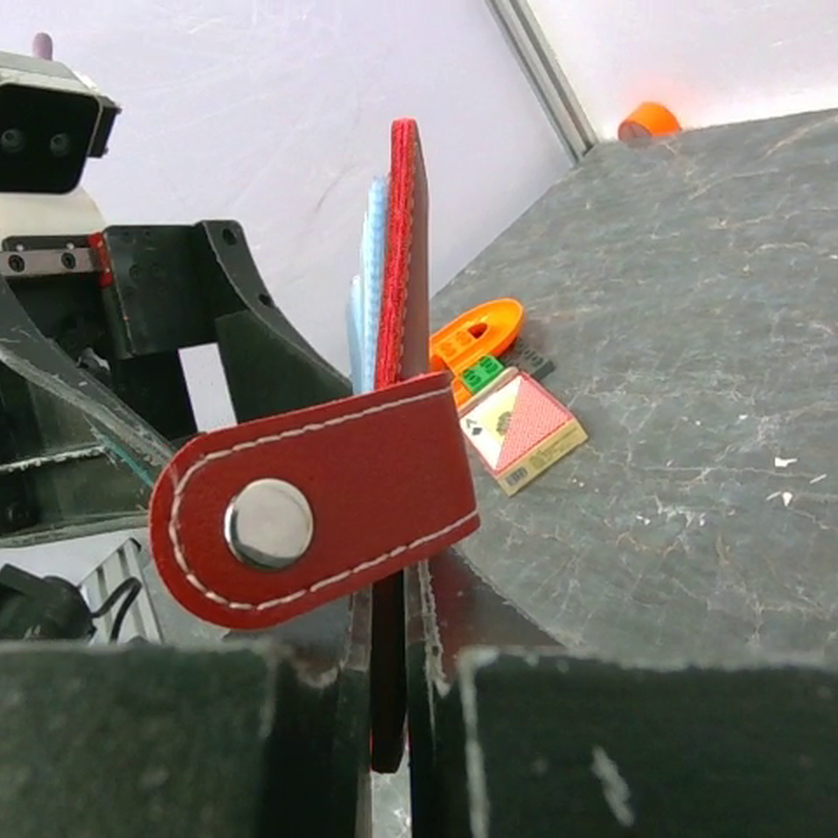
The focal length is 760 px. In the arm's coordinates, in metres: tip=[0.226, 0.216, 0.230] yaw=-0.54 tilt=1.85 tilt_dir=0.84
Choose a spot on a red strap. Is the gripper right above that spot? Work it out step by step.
Red strap: at (365, 449)
Where the gripper would land: below the image
Gap right in the image: about 0.021 m
Gap up in the image: about -0.042 m (measured parallel to the ground, though from here the point appears above the landing spot)
Image right, in the arm's axes = (cos(yaw), sin(yaw)) = (cos(-0.54), sin(-0.54)) = (0.858, -0.514)
Image up, in the arm's axes = (-sin(yaw), cos(yaw)) = (0.514, 0.858)
Move = gap right * image right + gap up * image up = 0.021 * (0.858, -0.514) + (-0.042) * (0.514, 0.858) = (-0.004, -0.047) m
Goal = tip + move = (0.226, 0.216) + (-0.004, -0.047) = (0.222, 0.169) m
Length of the move = sqrt((-0.004)^2 + (-0.047)^2) = 0.047 m
Lined up (within 0.02 m)? 0.047 >= 0.02, so no
